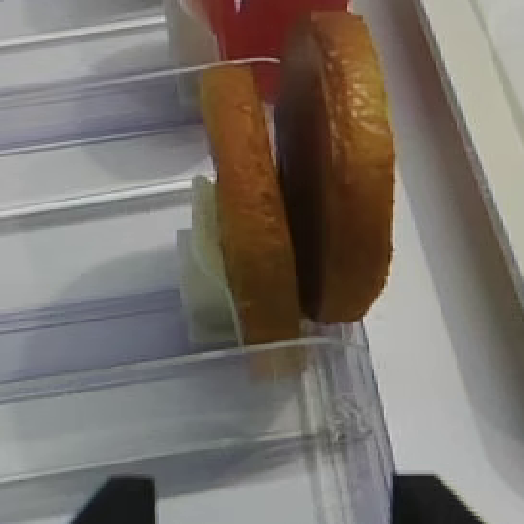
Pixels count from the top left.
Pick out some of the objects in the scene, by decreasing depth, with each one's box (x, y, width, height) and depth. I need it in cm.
orange bread slice: [200, 65, 101, 280], 25.6 cm
orange bread slice: [274, 12, 121, 312], 24.2 cm

